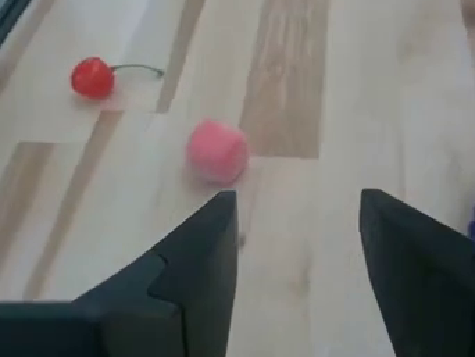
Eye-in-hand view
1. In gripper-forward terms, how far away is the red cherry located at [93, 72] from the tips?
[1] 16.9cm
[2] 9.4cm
[1] 16.9cm
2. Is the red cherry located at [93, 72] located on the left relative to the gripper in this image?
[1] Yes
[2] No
[1] Yes
